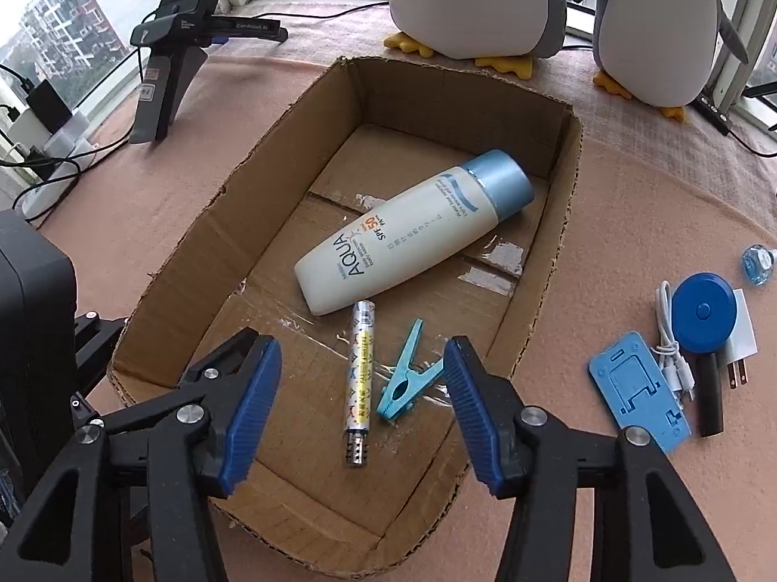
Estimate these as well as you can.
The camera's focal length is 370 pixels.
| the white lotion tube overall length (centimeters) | 14.1 |
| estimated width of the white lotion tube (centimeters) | 4.3 |
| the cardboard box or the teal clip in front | teal clip |
